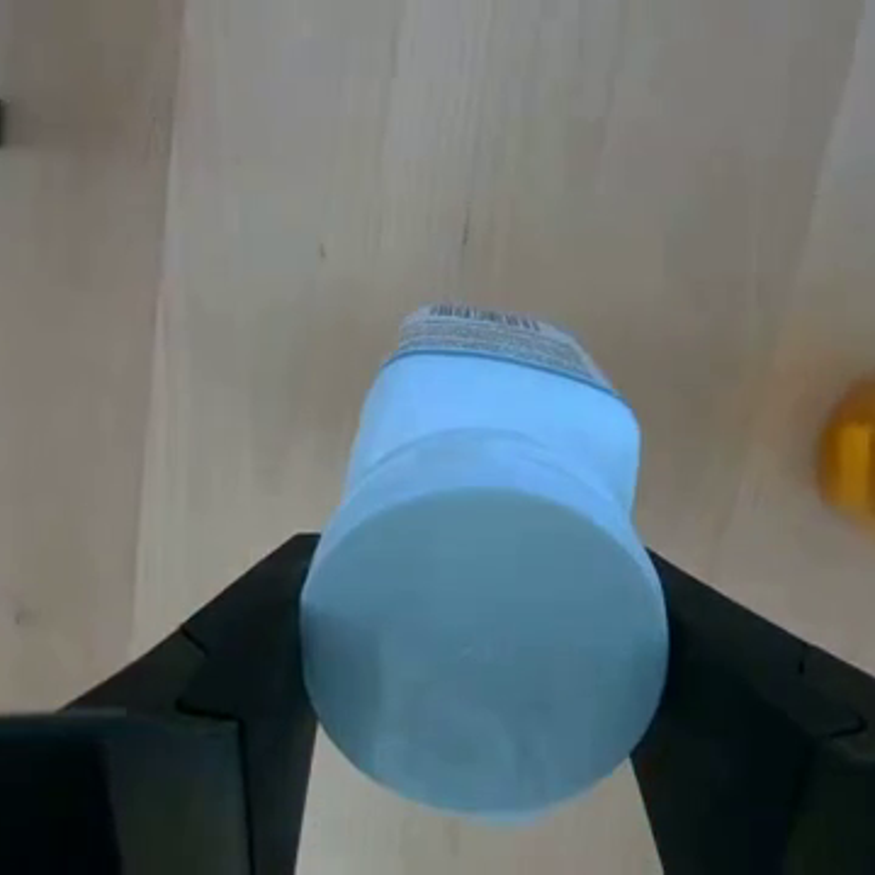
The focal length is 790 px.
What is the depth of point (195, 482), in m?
0.192
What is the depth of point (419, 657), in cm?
8.1
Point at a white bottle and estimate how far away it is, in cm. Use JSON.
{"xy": [482, 596], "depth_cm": 7.8}
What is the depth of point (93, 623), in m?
0.203
